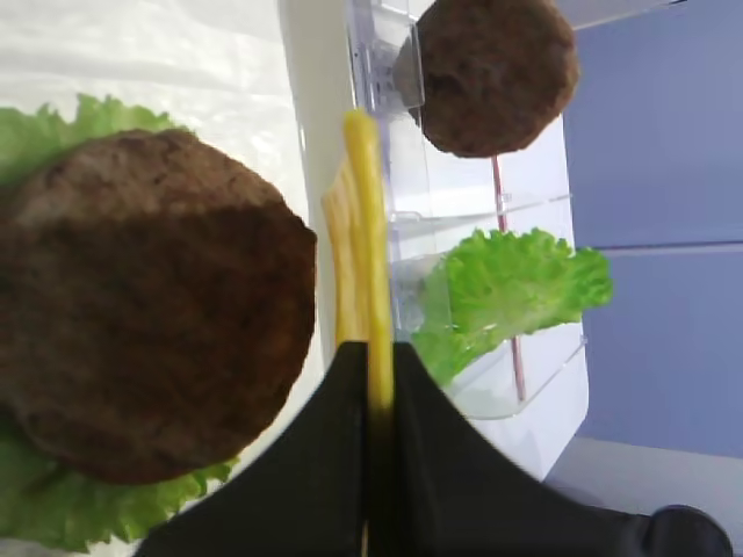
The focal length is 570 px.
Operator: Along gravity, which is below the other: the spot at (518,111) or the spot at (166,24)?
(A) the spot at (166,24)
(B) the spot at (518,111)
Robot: (A) the spot at (166,24)
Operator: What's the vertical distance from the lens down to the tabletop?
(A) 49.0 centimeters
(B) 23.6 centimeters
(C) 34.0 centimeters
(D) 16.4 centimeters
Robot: (D) 16.4 centimeters
